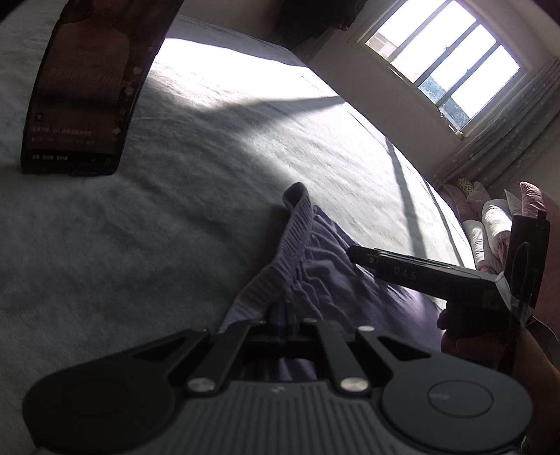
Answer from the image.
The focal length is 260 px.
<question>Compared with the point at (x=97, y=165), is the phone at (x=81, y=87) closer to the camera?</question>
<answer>yes</answer>
